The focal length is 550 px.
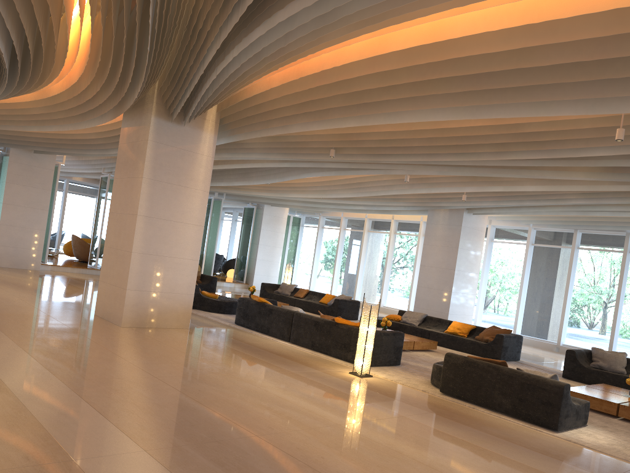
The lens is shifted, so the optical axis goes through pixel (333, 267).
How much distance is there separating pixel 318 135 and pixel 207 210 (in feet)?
39.7

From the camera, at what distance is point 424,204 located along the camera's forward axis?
1510cm

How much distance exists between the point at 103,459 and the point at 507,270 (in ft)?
49.5

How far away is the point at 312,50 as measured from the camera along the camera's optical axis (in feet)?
20.7

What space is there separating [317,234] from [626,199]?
14.6 metres

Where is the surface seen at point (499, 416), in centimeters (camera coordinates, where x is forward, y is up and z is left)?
(665, -181, -202)

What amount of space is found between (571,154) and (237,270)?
56.1 feet

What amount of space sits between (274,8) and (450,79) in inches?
94.3

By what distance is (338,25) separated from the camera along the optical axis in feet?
16.9

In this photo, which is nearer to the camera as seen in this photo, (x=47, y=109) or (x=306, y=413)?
(x=306, y=413)

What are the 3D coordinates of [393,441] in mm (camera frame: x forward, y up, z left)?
(5100, -1618, -557)

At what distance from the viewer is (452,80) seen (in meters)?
6.18

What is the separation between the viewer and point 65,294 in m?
12.1

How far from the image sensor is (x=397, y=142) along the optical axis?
921 cm

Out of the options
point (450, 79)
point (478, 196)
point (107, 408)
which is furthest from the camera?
point (478, 196)

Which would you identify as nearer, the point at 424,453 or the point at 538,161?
the point at 424,453

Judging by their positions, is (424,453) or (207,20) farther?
(207,20)

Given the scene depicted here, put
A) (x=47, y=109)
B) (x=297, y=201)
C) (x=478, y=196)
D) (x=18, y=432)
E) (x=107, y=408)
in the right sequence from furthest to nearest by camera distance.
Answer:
(x=297, y=201) → (x=478, y=196) → (x=47, y=109) → (x=107, y=408) → (x=18, y=432)

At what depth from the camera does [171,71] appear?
7971 mm

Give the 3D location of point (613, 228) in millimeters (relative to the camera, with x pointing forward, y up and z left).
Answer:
(14291, 1043, -7329)

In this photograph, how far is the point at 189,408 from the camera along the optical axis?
517 centimetres

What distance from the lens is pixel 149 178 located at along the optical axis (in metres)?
9.09

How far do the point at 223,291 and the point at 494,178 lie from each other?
1126 centimetres
